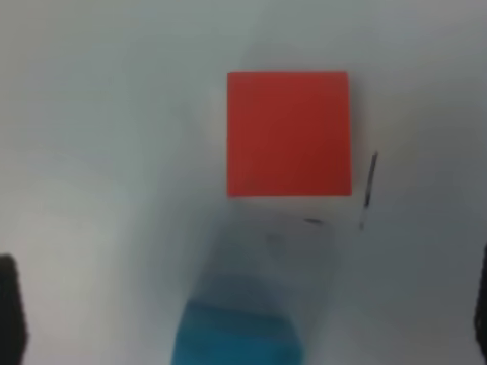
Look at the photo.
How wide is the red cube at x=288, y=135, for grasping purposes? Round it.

4 centimeters

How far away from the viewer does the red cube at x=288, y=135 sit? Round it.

19 centimeters

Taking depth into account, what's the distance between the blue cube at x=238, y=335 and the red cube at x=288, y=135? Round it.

6 centimeters

